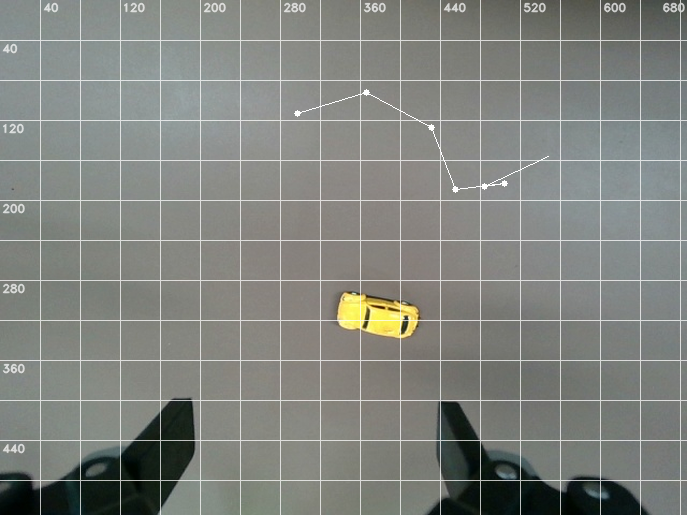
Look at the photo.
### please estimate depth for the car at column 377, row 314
20.7 inches

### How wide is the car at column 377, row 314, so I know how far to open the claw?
1.8 inches

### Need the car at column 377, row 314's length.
4.2 inches

